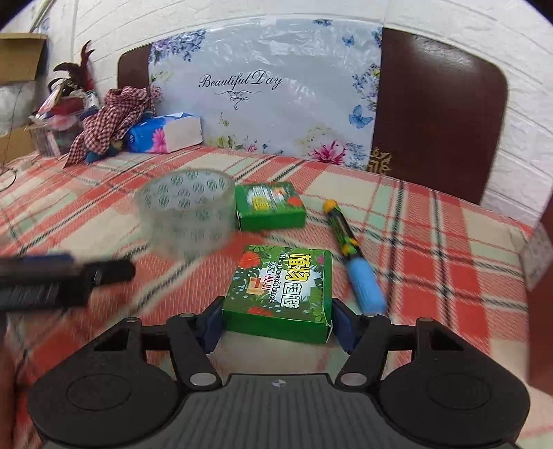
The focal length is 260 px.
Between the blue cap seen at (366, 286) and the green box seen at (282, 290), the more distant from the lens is the blue cap.
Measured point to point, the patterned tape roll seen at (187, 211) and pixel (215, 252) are 44 mm apart.
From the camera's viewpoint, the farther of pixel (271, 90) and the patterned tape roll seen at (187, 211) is pixel (271, 90).
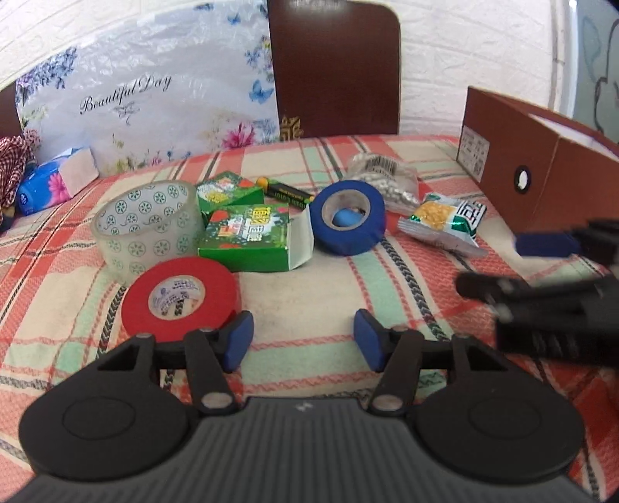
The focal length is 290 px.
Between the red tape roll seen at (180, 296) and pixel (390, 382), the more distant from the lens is the red tape roll seen at (180, 296).
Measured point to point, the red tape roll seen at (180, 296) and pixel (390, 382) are 127 mm apart.
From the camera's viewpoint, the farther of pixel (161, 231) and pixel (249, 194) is pixel (249, 194).
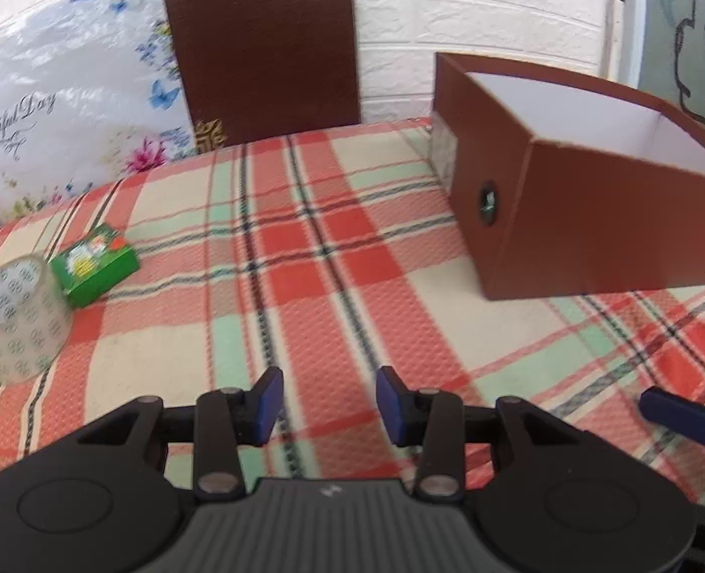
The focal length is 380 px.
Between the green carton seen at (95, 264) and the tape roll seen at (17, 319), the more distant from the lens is the green carton.
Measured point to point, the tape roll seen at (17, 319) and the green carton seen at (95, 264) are 78 mm apart.
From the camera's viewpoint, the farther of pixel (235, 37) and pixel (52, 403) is pixel (235, 37).
